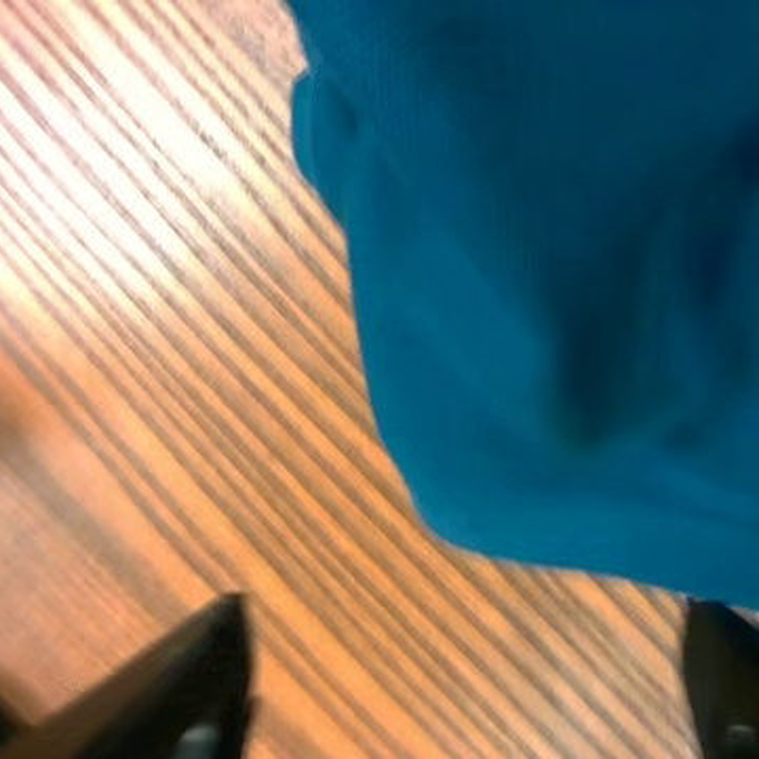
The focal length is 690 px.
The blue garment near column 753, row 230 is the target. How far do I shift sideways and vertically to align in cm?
5.4 to the right and 4.1 up

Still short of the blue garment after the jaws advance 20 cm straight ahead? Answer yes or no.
no

